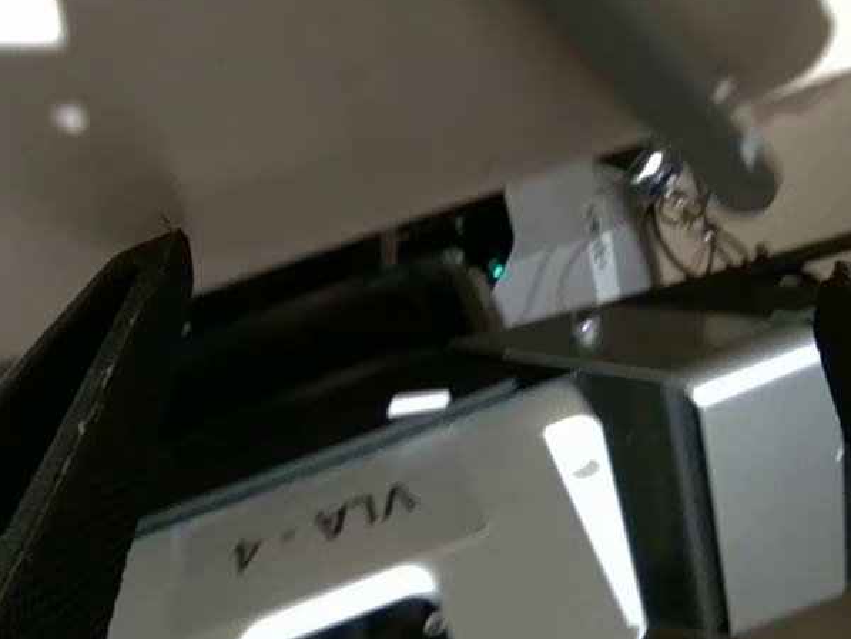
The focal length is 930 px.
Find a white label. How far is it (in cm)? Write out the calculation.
Position in the image: (321, 531)
Opposite edges: (180, 582), (468, 479)
Size in pixels = √((468 - 180)² + (582 - 479)²) = 306 px
Real size ≈ 9.9 cm
Distance from the camera = focal length × real size / size in pixels = 930 × 9.9 / 306 = 30.1 cm
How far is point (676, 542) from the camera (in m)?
0.358
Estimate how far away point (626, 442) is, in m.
0.333
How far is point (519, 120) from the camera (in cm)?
13.2
